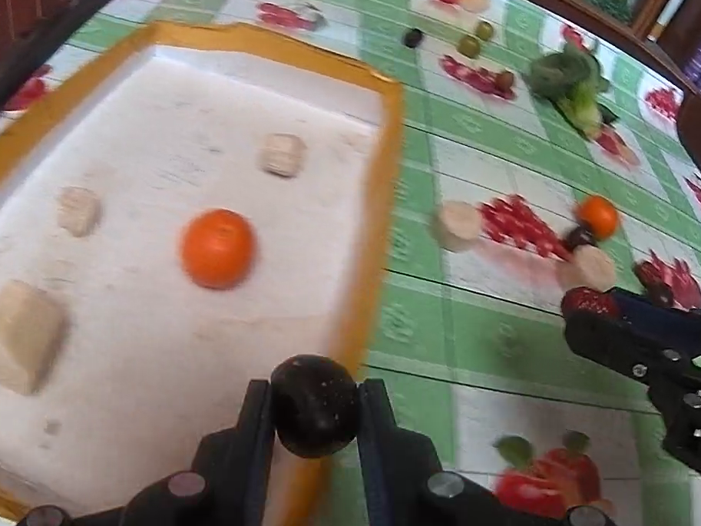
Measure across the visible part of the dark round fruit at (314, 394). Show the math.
True size ≈ 2.6 cm
Endpoints: (314, 355), (314, 457)
Size in the image = 457 − 355 = 102 px
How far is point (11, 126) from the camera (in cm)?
19.3
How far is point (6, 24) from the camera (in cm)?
106.8
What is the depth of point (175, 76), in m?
0.300
